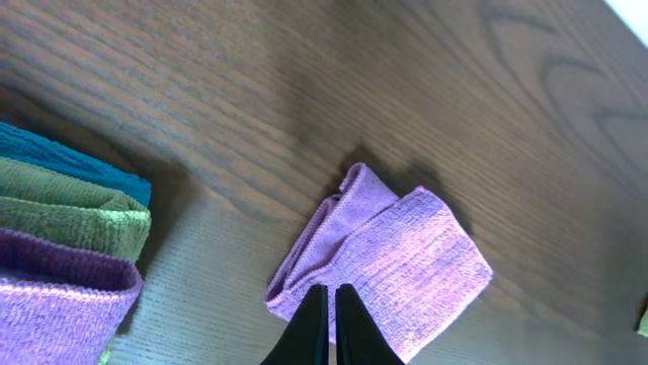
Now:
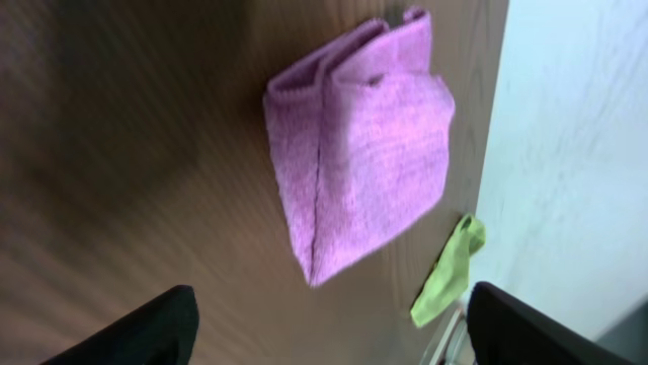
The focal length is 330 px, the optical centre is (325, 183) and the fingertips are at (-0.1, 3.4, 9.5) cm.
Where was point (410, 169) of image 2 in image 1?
[427, 277]
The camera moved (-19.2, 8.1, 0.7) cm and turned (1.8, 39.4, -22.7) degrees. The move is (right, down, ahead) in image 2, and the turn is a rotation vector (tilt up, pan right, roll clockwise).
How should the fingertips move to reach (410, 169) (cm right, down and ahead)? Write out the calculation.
Match in image 1: (427, 277)
Lens distortion: small
Corrected for the turn = (427, 277) rotated by (-1.8, -39.4, 22.7) degrees = (144, 282)
Parallax in x = 144 - 410 = -266 px
Pixels from centre = 144 - 325 = -181 px
Depth = (focal length * move right - pixels from centre * move ahead) / parallax = (330 * (-19.2) - (-181) * 0.7) / (-266) = (-6336 - (-126.7)) / (-266) = -6209.3 / (-266) = 23.3 cm
Right of the camera = (x - centre x) * depth / focal length = (410 - 325) * 23.3 / 330 = 6.0 cm
Down from the camera = (y - centre y) * depth / focal length = (169 - 183) * 23.3 / 330 = -1.0 cm
Offset = (right, down, depth) - fingertips = (6.0, -1.0, 23.3) - (-0.1, 3.4, 9.5) = (6.1, -4.4, 13.8) cm
Between the fingers? no
